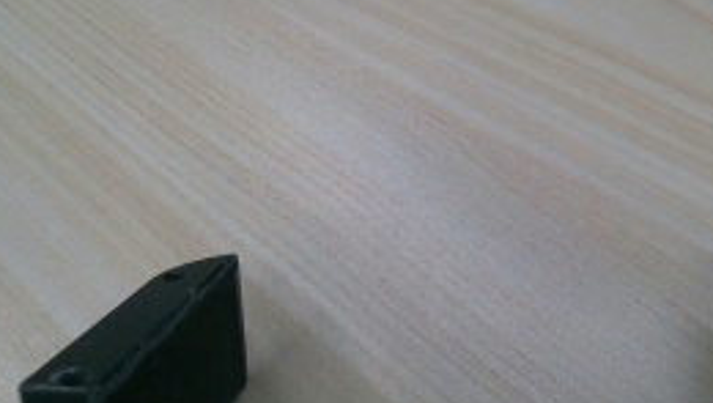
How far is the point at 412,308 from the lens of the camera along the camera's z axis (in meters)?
0.106

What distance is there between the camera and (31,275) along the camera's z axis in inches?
4.67

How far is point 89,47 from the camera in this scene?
15.0 cm

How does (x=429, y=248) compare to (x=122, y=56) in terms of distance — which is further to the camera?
(x=122, y=56)

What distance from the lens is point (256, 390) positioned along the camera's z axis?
101mm

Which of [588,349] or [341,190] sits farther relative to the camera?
[341,190]

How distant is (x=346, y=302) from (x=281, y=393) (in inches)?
0.75

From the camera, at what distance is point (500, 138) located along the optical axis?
12.3cm

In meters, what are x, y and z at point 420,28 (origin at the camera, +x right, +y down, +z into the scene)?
(0.016, -0.041, 0.143)

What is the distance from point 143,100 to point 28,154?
0.025 meters

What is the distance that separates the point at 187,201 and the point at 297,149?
2.4cm

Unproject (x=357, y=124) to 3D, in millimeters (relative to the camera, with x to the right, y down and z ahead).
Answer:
(1, -16, 129)

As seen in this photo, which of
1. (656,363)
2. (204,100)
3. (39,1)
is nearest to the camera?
(656,363)

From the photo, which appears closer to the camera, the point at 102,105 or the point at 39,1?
the point at 102,105

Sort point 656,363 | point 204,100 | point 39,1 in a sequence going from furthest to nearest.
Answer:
point 39,1, point 204,100, point 656,363

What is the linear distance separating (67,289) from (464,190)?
0.251 ft

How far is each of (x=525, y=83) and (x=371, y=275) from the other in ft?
0.186

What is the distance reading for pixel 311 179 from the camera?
123mm

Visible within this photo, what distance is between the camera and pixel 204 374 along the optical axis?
72 mm

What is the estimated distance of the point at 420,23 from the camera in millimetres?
144

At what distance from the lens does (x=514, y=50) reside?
136mm

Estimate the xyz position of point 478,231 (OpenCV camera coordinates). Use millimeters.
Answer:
(24, 6, 112)

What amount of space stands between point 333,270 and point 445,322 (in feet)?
0.076
